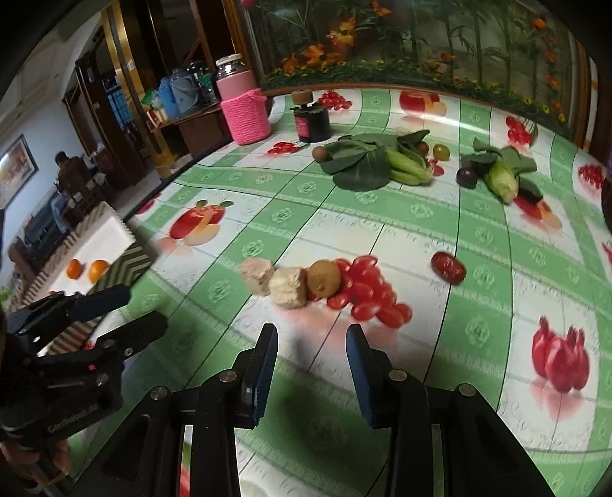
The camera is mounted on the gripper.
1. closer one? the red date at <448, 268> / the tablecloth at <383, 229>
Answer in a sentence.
When the red date at <448, 268> and the tablecloth at <383, 229> are compared by distance to the camera, the closer is the red date.
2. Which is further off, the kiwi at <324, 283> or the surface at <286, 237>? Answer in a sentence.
Given the kiwi at <324, 283> and the surface at <286, 237>, the farther one from the lens is the surface at <286, 237>.
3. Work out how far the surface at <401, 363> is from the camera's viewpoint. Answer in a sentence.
The estimated depth of the surface at <401, 363> from the camera is 12.8 centimetres.
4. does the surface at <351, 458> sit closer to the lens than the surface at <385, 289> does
Yes
